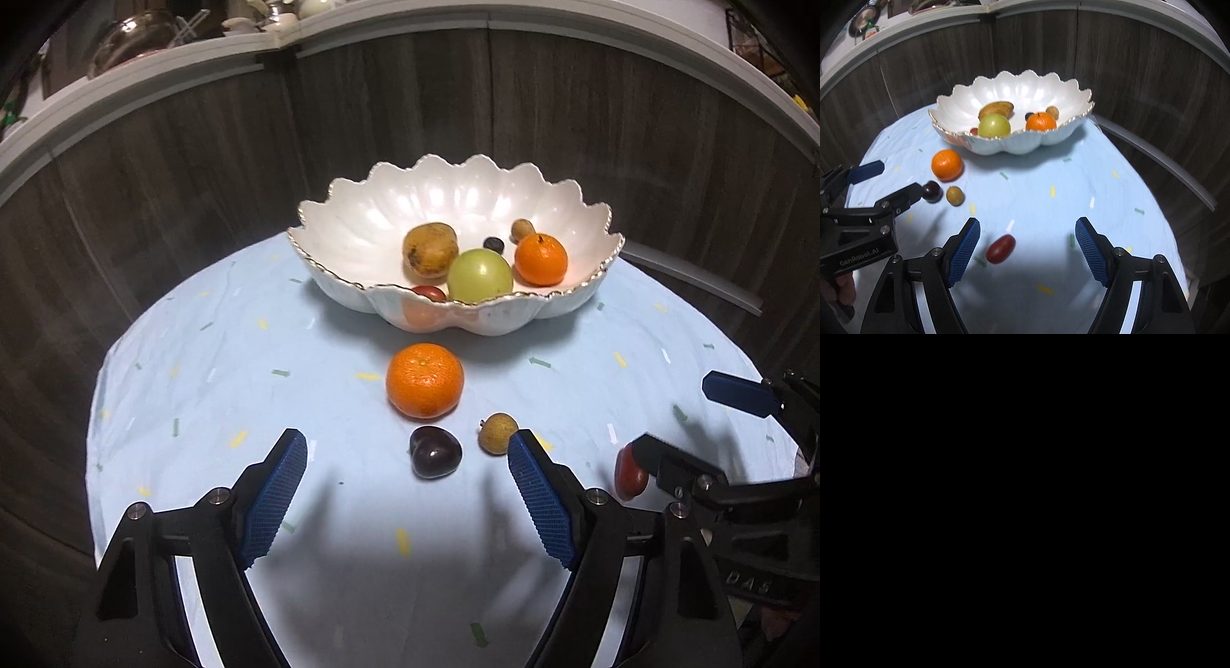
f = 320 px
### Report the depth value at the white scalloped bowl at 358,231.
Around 312 millimetres.

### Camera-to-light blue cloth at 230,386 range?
Around 214 millimetres.

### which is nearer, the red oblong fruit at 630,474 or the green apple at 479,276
The red oblong fruit.

